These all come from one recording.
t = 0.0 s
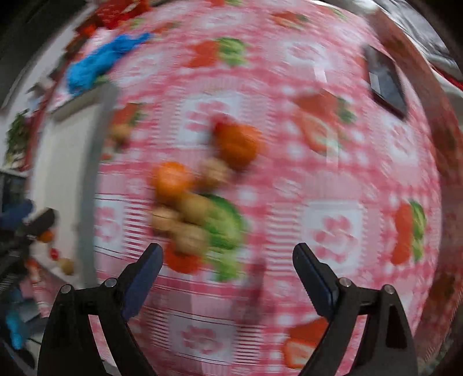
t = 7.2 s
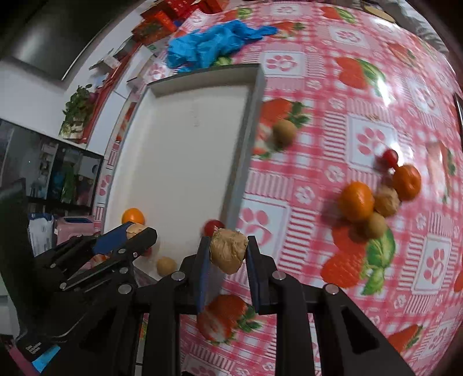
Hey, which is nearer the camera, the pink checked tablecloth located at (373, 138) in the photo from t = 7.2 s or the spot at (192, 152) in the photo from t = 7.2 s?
The pink checked tablecloth located at (373, 138) in the photo from t = 7.2 s is closer.

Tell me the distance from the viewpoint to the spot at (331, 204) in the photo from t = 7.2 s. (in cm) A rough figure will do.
It's roughly 16 centimetres from the lens.

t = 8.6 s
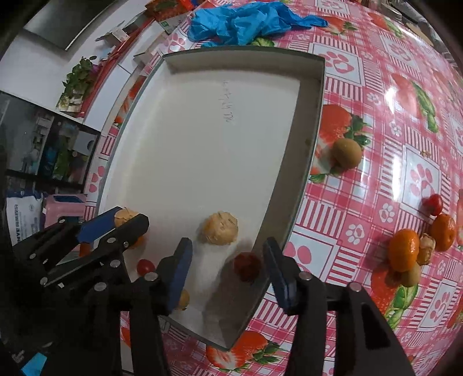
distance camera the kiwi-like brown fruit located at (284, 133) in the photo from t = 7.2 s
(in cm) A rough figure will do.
Approximately 17 centimetres.

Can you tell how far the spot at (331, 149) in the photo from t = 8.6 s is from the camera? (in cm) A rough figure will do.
14 centimetres.

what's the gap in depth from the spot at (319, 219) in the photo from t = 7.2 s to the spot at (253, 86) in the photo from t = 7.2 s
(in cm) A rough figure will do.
Roughly 5 centimetres.

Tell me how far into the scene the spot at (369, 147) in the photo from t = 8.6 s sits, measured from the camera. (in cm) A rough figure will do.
The camera is 13 centimetres from the spot at (369, 147) in the photo from t = 8.6 s.

